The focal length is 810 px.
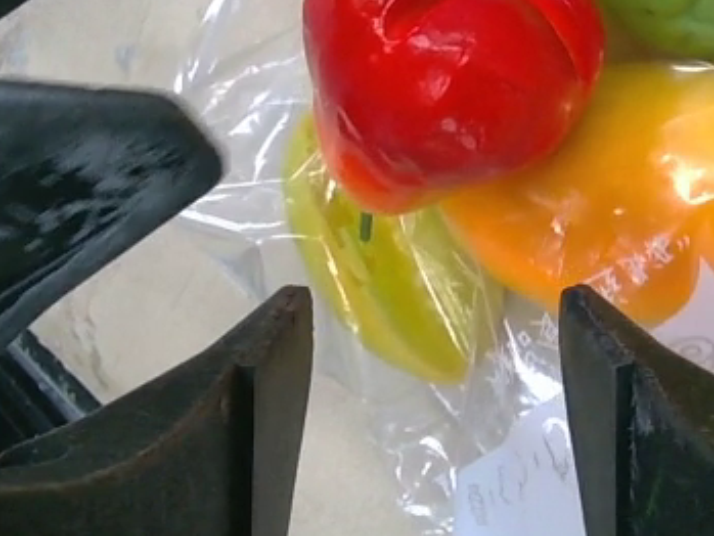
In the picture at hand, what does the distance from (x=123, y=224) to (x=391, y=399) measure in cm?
21.7

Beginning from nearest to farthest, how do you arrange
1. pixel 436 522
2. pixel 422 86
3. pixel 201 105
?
pixel 422 86 < pixel 436 522 < pixel 201 105

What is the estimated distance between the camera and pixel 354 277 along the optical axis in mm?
241

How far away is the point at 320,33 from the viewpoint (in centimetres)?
15.6

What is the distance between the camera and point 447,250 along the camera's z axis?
23.3 cm

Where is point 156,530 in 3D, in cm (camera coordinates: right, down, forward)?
(-1.7, 2.3, 7.3)

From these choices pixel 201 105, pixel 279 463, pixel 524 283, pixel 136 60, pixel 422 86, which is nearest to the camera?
pixel 279 463

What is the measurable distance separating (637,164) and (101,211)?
0.113 metres

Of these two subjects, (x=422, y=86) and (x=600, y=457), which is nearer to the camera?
(x=600, y=457)

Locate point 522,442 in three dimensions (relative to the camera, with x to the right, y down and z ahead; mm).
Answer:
(40, 42, 194)

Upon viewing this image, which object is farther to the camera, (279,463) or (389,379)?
(389,379)

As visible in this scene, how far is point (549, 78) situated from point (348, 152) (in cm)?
4.6

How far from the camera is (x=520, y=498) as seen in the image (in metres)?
0.200

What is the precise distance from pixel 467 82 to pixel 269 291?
0.216 metres

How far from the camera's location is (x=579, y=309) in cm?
12.9

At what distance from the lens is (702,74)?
164 millimetres

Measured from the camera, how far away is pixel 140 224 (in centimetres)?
9.9

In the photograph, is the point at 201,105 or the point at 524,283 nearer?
the point at 524,283

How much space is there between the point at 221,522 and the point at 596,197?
111 millimetres

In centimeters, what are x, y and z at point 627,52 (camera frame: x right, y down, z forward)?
(6.3, -5.0, 17.9)

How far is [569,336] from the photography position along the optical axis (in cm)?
13.4

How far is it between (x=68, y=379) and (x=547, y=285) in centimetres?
35.9

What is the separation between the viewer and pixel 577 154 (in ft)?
0.570
